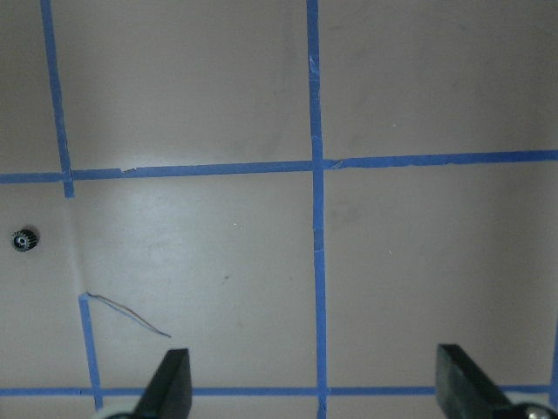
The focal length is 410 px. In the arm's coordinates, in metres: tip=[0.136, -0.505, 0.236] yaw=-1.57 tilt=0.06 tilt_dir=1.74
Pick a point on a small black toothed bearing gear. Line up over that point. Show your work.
Small black toothed bearing gear: pixel (23, 239)
Where the gripper would land: (308, 238)
Gap right in the picture ≈ -0.287 m
Gap up in the picture ≈ 0.002 m
Picture right, in the arm's axes = (cos(yaw), sin(yaw)) = (cos(-1.57), sin(-1.57)) = (0.001, -1.000)
Picture up, in the arm's axes = (-sin(yaw), cos(yaw)) = (1.000, 0.001)
Move = gap right × picture right + gap up × picture up = -0.287 × (0.001, -1.000) + 0.002 × (1.000, 0.001) = (0.002, 0.287) m
Goal = tip + move = (0.136, -0.505) + (0.002, 0.287) = (0.138, -0.218) m
Length of the move = √(0.002² + 0.287²) = 0.287 m
Lined up before moving (within 0.02 m)? 0.287 ≥ 0.02, so no
